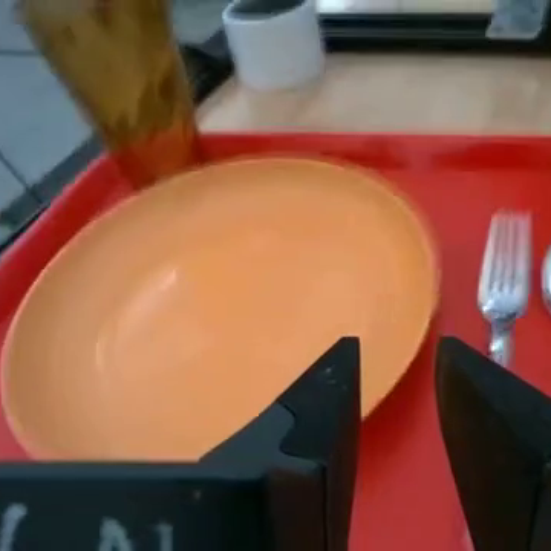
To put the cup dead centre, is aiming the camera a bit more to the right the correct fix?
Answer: no
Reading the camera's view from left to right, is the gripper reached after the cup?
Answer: yes
